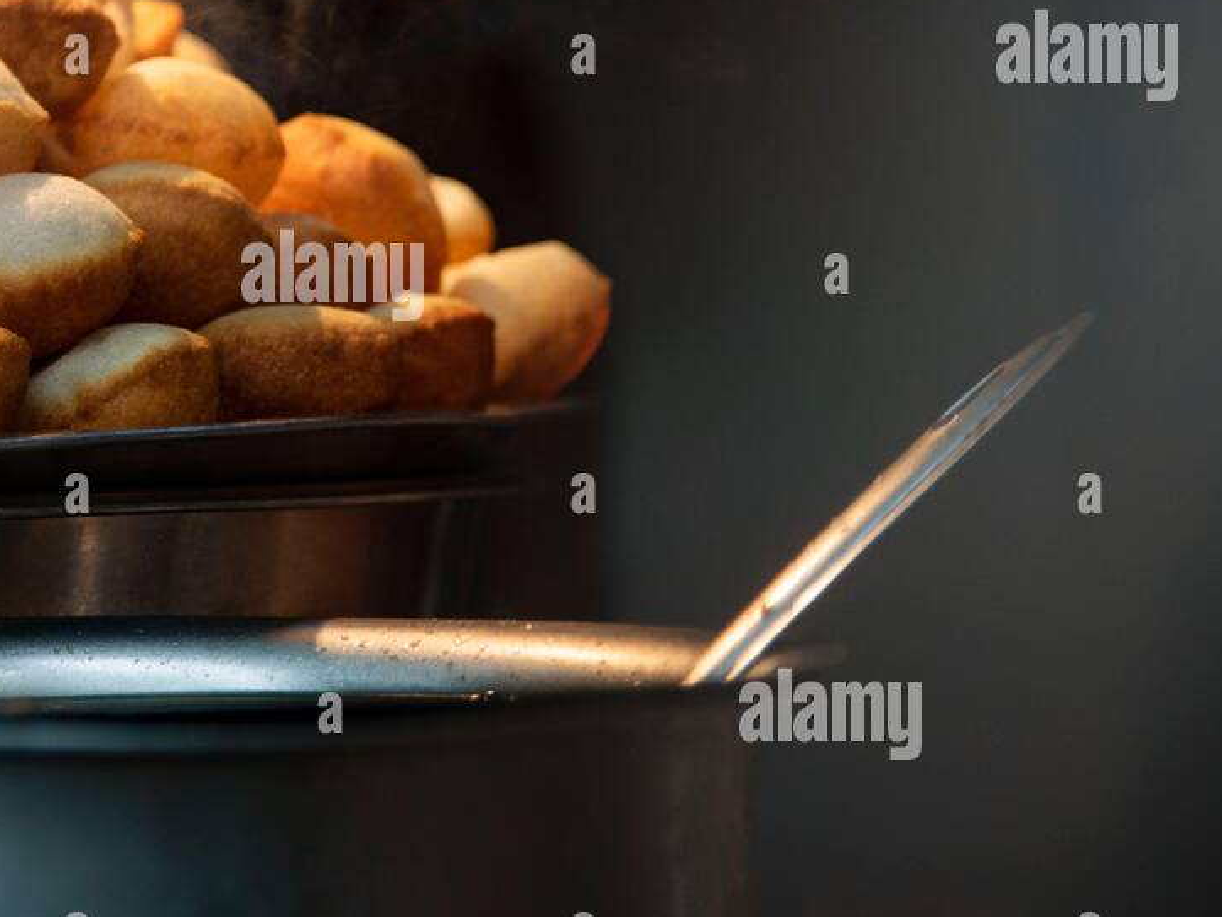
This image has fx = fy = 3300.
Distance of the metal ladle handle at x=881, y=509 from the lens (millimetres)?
564 mm

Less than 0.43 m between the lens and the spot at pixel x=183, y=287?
no

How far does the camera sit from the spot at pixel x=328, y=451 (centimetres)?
66.6 cm

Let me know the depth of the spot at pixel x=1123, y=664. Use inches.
27.3 in

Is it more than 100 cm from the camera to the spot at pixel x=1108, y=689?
no

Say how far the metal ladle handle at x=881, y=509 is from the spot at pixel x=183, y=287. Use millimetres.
192 mm

